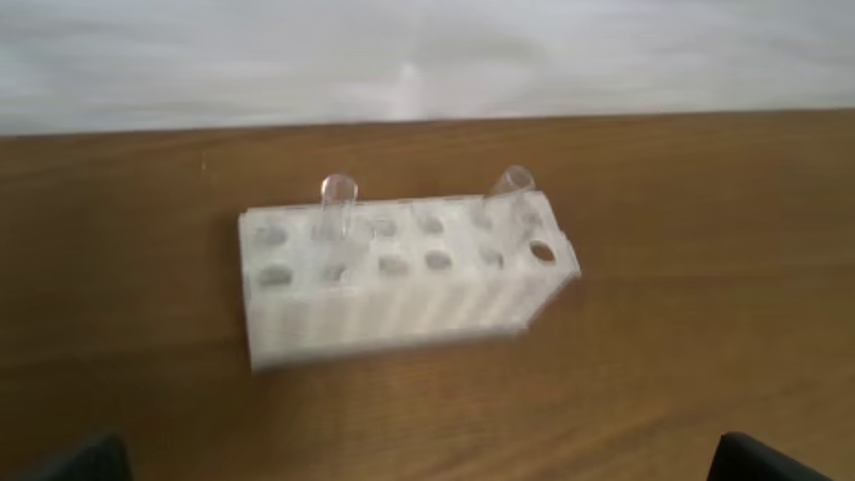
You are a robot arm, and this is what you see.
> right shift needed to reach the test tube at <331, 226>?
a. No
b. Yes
a. No
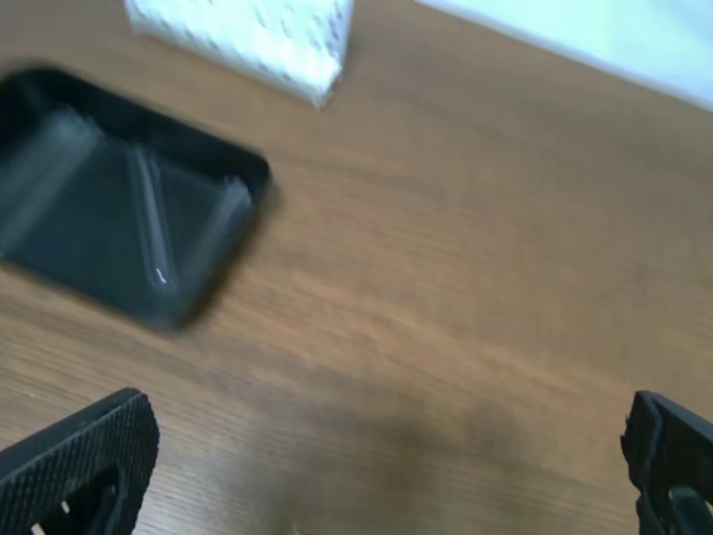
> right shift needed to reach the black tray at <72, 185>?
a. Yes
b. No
b. No
